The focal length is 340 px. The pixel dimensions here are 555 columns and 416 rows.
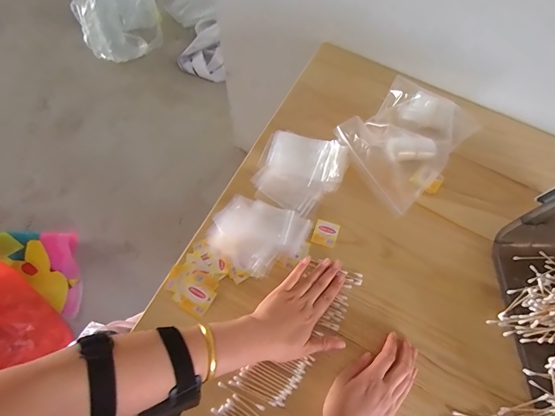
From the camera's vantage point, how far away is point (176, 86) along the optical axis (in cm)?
133.6

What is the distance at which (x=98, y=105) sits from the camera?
1323 mm

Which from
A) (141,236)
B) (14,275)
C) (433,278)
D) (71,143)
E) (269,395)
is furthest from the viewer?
(71,143)

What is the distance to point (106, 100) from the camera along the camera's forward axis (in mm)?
1350

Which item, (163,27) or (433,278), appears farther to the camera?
(163,27)

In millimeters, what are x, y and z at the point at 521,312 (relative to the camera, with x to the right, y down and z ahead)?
(369, 158, 482)

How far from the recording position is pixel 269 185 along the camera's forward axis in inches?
22.88

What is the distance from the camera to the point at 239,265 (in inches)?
20.48

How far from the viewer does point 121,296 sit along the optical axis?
1.049 metres

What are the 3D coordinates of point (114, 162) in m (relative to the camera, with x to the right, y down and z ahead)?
(-0.553, -0.152, 1.203)

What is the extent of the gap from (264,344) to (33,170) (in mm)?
1233

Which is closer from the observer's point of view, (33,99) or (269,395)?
(269,395)

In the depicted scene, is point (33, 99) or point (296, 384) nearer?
point (296, 384)

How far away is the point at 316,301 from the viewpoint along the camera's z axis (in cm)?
48.5

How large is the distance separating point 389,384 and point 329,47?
1.872 ft

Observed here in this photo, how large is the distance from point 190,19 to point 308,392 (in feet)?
4.700

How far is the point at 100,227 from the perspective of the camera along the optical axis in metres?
1.114

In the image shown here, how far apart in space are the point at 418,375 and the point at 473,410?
0.083 m

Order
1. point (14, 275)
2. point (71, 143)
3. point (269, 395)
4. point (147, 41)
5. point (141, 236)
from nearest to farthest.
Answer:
1. point (269, 395)
2. point (14, 275)
3. point (141, 236)
4. point (71, 143)
5. point (147, 41)

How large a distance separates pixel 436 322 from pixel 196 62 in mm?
1266

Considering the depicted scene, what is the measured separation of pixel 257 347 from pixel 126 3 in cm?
142.9

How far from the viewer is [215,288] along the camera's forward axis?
0.510 meters

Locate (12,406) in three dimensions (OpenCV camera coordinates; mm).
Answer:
(-191, 144, 247)
